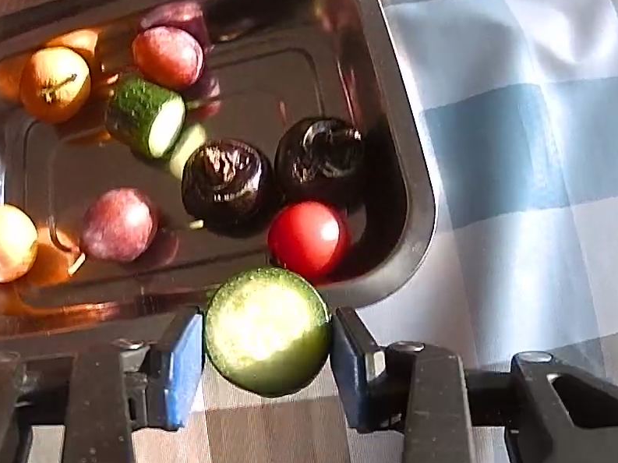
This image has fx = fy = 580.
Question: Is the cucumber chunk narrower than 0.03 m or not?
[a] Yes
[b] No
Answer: [b] No

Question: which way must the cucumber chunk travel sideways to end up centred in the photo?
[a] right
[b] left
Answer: [a] right

